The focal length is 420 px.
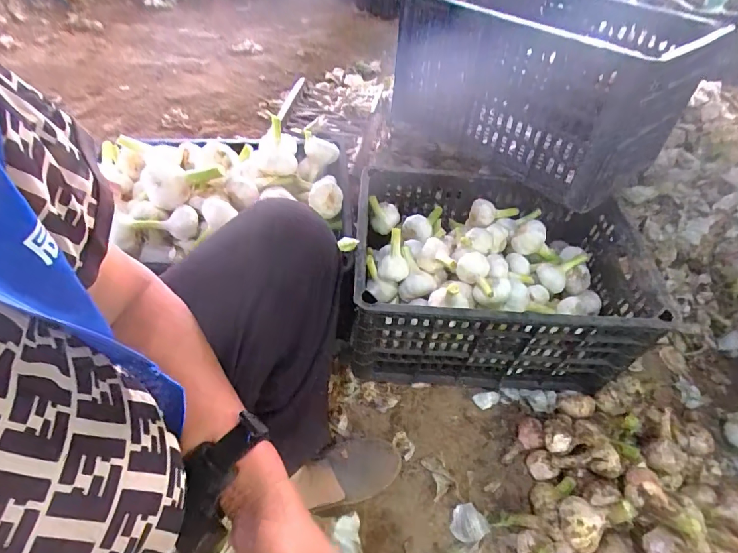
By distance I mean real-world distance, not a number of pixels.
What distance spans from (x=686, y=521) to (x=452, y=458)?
0.942 ft

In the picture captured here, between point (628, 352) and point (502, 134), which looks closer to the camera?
point (628, 352)

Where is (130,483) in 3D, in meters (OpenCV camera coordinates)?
(-0.138, 0.120, 0.245)

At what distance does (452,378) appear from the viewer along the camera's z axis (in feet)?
2.319

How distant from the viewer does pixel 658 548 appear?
0.497 meters

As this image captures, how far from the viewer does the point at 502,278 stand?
25.26 inches

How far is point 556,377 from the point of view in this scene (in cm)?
70.8

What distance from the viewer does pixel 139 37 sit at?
5.136ft

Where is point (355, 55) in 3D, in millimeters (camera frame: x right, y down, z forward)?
(-47, -761, 1455)

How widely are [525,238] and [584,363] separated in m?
0.216

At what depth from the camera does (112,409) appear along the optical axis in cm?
25.1

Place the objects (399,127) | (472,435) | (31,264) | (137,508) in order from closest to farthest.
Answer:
(31,264) → (137,508) → (472,435) → (399,127)

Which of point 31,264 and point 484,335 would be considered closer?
point 31,264

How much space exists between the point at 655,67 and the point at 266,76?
123.2 centimetres

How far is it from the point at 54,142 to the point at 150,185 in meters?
0.382

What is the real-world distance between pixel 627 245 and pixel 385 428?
0.473 m

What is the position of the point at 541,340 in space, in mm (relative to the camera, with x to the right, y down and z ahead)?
(250, 93, 613)

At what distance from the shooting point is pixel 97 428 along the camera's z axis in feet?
0.774

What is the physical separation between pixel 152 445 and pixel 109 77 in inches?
57.06

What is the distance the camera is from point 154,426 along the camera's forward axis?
276mm

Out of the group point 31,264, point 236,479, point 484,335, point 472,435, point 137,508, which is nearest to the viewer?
point 31,264

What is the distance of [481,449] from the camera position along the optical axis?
657 mm

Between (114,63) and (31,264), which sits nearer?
(31,264)
